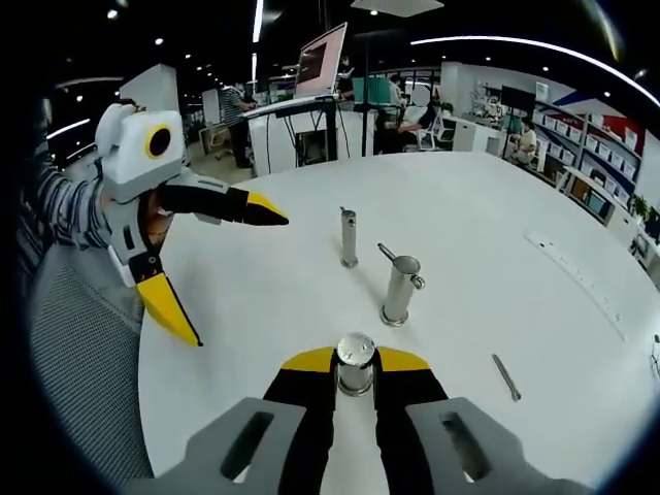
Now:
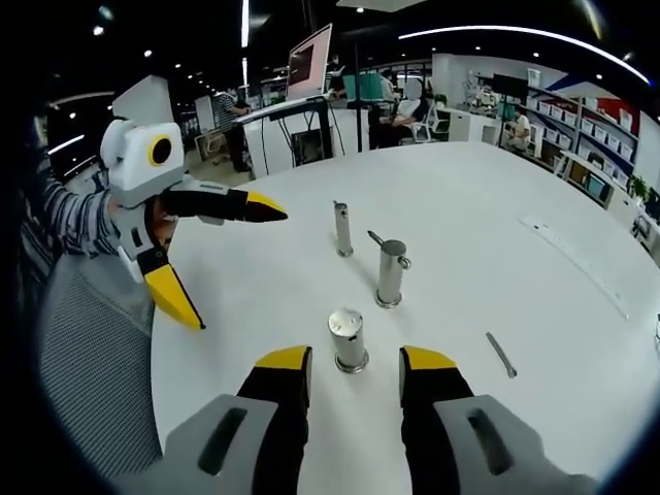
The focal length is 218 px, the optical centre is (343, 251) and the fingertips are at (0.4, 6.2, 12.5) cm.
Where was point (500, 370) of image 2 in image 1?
[504, 393]
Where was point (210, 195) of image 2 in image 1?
[209, 192]
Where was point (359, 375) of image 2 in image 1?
[362, 398]
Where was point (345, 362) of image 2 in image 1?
[350, 386]
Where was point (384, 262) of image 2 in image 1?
[394, 279]
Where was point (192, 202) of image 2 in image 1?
[189, 199]
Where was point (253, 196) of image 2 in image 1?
[253, 197]
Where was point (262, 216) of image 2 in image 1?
[262, 219]
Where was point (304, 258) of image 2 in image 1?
[306, 266]
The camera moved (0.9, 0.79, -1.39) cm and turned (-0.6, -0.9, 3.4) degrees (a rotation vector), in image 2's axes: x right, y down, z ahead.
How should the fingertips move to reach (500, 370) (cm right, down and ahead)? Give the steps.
In image 1: (504, 393)
Lens distortion: too large to triangulate
Depth ≈ 12.9 cm
Right of the camera ≈ 13.4 cm
Down from the camera ≈ 10.2 cm
Offset = (right, down, depth) - fingertips = (13.4, 10.2, 12.9) - (0.4, 6.2, 12.5) = (13.0, 4.0, 0.4) cm
Would closing now pinch that exact spot? no
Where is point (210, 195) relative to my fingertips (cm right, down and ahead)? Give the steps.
In image 1: (209, 192)
Lens distortion: too large to triangulate
Depth ≈ 17.7 cm
Right of the camera ≈ -12.8 cm
Down from the camera ≈ -5.4 cm
Offset = (right, down, depth) - fingertips = (-12.8, -5.4, 17.7) - (0.4, 6.2, 12.5) = (-13.2, -11.6, 5.2) cm
Would closing now pinch that exact spot? no
